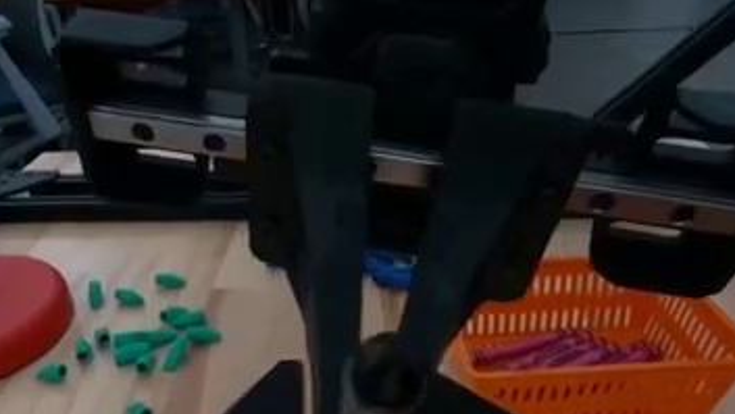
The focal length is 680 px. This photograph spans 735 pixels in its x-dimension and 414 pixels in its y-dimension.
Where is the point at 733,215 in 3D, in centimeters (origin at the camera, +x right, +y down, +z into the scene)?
(9.0, 0.3, 17.7)

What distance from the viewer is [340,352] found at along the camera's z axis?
0.128 meters

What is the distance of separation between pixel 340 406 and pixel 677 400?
31.9 cm

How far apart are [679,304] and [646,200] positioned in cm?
27.7

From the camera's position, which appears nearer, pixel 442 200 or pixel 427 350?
pixel 427 350

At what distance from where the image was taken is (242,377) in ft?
1.405

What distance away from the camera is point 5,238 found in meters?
0.608

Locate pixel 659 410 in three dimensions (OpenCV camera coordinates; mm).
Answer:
(159, 112, 376)

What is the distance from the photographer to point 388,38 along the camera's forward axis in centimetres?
17.4

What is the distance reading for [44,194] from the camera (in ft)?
2.141

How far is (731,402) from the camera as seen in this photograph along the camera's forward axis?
1.337 feet

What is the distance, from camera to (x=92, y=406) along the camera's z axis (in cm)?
40.4

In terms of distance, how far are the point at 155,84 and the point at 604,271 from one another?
13.6 cm

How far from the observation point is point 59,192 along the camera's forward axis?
65.7 cm

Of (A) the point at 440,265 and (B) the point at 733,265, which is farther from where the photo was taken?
(B) the point at 733,265

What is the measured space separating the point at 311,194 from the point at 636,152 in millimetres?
88

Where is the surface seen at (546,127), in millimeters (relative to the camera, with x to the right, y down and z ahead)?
(38, -17, 154)

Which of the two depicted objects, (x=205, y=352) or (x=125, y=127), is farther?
(x=205, y=352)

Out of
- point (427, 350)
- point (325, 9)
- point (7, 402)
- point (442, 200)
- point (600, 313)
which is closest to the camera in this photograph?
point (427, 350)

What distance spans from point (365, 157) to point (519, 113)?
3.5 centimetres

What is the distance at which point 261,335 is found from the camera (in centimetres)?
46.9

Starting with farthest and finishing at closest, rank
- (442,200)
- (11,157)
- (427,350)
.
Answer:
(11,157) > (442,200) > (427,350)
